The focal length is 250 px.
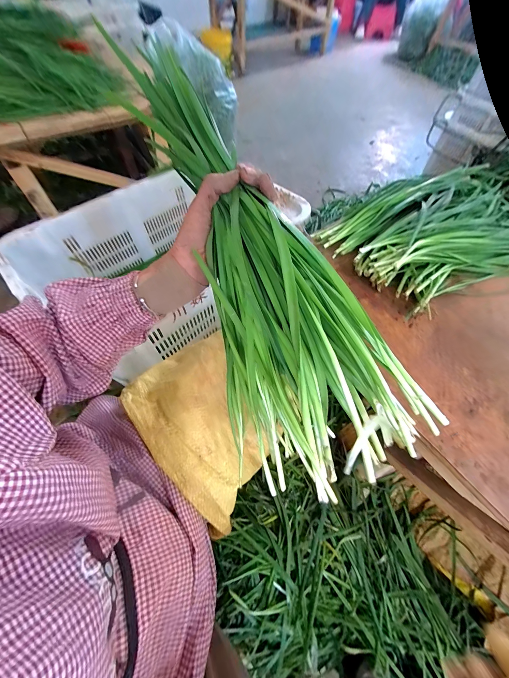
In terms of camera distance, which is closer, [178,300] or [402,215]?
[178,300]

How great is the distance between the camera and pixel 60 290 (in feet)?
0.907

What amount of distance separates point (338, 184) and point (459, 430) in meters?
1.583

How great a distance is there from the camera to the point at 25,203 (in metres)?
1.377

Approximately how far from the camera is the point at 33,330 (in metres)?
0.247

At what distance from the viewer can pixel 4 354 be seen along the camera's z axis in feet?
0.699

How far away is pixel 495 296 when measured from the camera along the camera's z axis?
0.394 meters

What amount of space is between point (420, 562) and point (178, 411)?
1.975ft

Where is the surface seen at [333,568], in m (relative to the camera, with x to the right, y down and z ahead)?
(0.145, 0.424, 0.464)

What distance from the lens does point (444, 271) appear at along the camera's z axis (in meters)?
0.392

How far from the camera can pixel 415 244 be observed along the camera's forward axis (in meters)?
0.365

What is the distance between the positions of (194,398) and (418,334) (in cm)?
32.9

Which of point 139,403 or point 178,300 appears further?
point 139,403

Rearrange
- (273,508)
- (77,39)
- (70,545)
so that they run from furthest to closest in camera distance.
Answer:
1. (77,39)
2. (273,508)
3. (70,545)

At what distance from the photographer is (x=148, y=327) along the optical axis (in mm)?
304

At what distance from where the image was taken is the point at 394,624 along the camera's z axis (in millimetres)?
460

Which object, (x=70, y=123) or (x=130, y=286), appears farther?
(x=70, y=123)

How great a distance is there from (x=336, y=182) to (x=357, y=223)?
129.6 centimetres

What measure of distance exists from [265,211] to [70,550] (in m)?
0.314

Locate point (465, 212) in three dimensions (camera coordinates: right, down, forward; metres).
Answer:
(0.357, -0.214, 0.426)

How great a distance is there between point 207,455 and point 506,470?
0.337 meters

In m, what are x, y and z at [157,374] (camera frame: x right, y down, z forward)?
(-0.151, 0.056, 0.392)

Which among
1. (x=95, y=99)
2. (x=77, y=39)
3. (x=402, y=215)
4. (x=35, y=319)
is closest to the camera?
(x=35, y=319)
